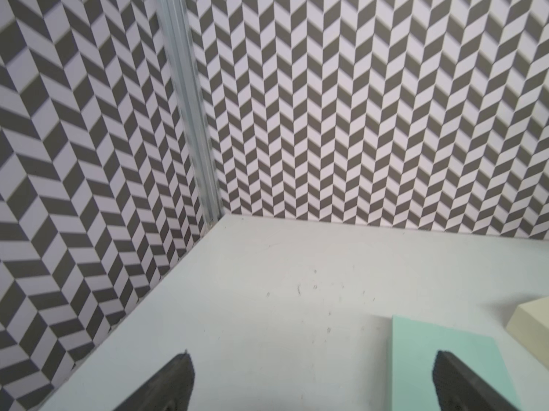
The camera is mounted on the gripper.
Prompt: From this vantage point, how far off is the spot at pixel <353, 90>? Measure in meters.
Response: The camera is 0.412 m from the spot at pixel <353, 90>.

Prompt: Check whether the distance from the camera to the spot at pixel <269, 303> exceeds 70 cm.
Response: No

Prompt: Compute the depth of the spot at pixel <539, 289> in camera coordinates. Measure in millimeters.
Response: Close to 316 mm.

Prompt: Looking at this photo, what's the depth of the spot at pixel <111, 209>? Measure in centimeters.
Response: 34.5 cm from the camera.

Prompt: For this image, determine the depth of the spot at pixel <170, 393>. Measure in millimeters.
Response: It's roughly 75 mm from the lens.

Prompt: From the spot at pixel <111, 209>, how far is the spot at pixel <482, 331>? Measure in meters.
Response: They're about 0.482 m apart.

